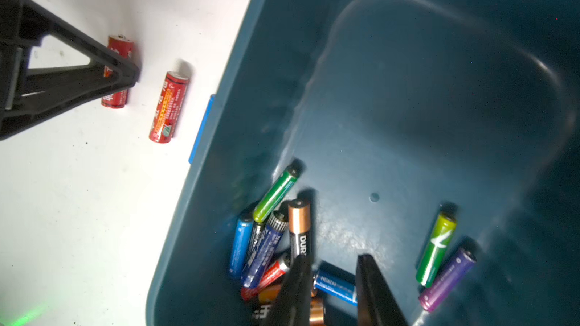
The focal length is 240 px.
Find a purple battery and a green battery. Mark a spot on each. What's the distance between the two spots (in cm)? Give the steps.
Purple battery: at (447, 279), depth ≈ 14.6 cm
Green battery: at (435, 247), depth ≈ 14.4 cm
Gap across the image ≈ 2.1 cm
Depth gap = 14.6 − 14.4 = 0.2 cm
Total distance = √(gap across the image² + depth gap²) = √(2.1² + 0.2²) = 2.1 cm
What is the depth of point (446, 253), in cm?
15.0
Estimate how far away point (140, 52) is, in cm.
17.3
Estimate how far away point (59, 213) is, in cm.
21.7
